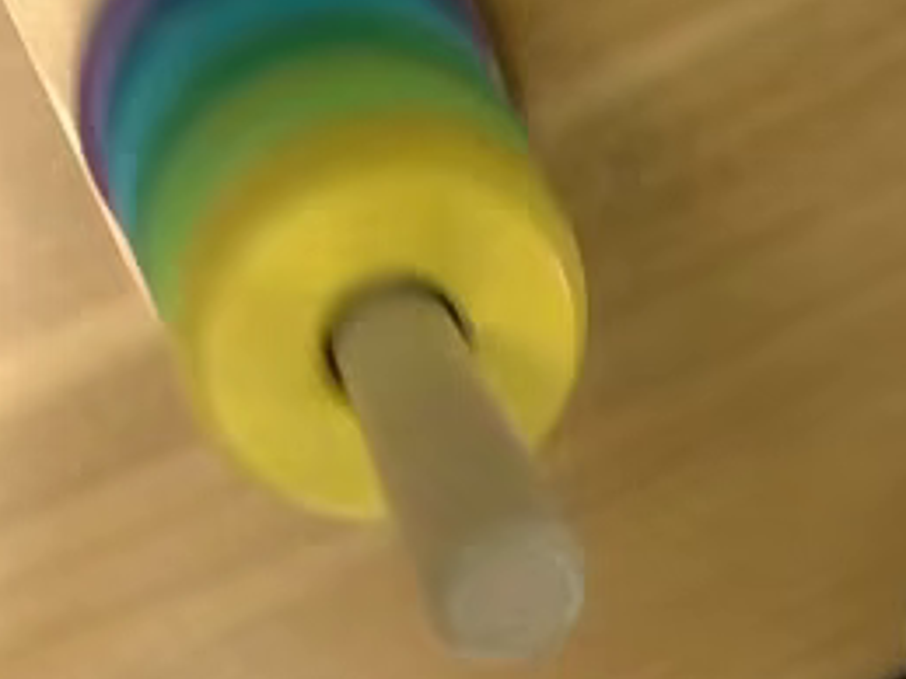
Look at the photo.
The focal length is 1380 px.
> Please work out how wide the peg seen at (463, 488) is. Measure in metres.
0.013 m
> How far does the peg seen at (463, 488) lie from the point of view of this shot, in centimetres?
11.7 cm
